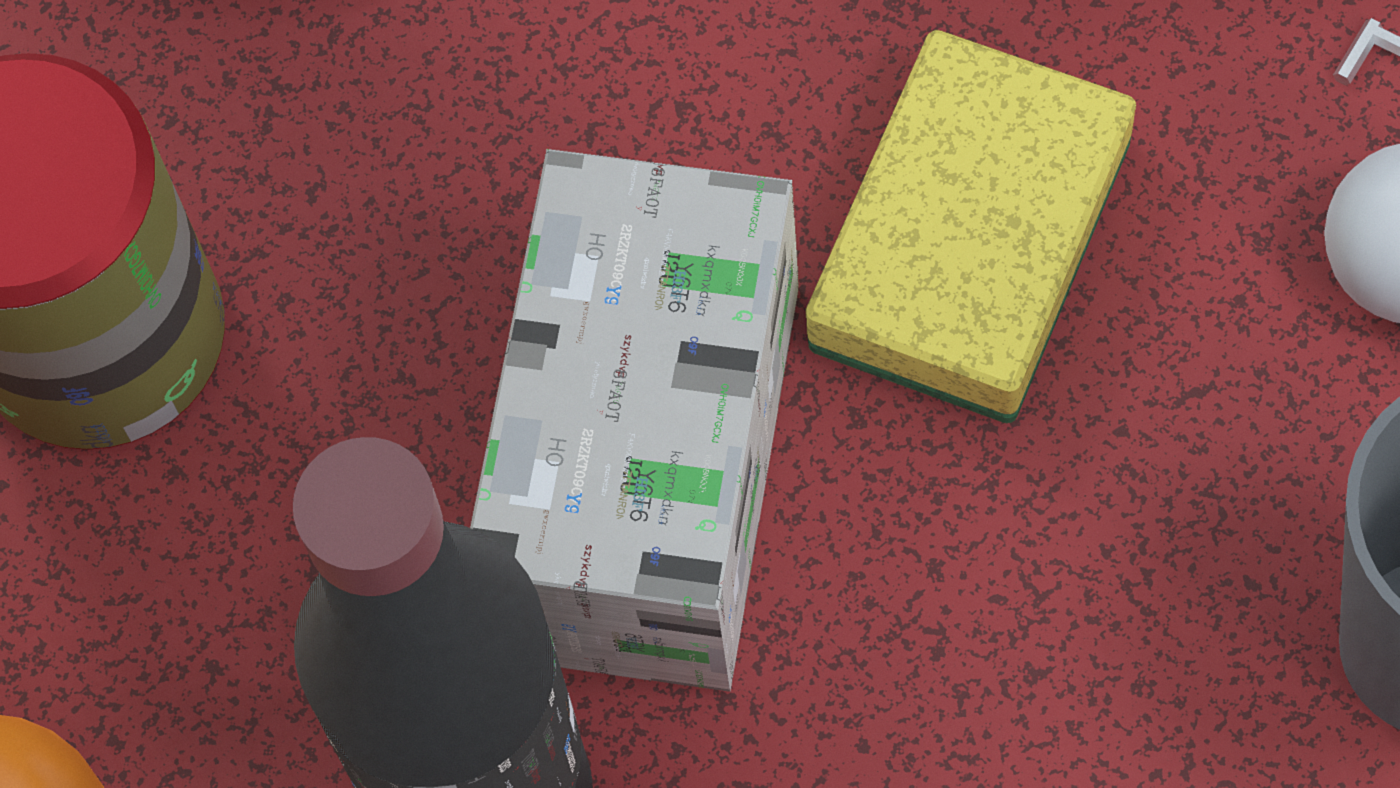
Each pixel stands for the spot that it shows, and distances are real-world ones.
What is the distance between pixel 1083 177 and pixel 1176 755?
16.6 centimetres

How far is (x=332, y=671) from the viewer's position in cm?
78.2

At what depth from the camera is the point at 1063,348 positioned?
0.975 meters

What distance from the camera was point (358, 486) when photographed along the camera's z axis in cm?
72.2

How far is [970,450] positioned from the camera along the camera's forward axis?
3.165 feet

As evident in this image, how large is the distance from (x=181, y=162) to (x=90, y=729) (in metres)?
0.175

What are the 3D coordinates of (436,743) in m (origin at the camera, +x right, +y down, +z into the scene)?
(-0.061, 0.081, 0.791)

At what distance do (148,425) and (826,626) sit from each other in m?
0.201

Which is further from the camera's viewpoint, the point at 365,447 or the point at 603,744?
the point at 603,744

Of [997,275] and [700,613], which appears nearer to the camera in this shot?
[700,613]

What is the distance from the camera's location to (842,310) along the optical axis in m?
0.953

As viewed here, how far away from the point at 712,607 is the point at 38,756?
180mm

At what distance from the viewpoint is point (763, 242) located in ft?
2.992

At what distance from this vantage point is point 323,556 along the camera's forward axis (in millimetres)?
716

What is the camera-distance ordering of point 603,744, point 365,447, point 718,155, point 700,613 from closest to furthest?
point 365,447 → point 700,613 → point 603,744 → point 718,155

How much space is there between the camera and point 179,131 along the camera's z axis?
40.00 inches

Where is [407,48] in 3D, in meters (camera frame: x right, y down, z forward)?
(-0.088, -0.104, 1.022)
